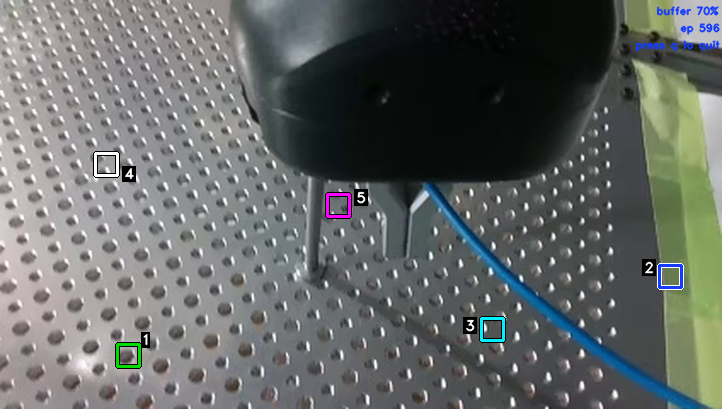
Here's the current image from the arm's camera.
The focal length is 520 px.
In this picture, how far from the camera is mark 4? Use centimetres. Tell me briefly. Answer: Depth: 34.6 cm.
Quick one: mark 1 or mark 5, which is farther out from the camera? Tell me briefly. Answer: Probably mark 5.
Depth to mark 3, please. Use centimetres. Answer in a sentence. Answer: Its depth is about 31.5 cm.
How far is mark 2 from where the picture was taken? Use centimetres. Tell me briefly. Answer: About 35.0 cm.
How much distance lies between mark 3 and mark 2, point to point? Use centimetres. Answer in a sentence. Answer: My estimate is 13.5 cm.
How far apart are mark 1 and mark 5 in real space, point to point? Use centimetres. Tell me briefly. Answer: Approximately 15.4 cm.
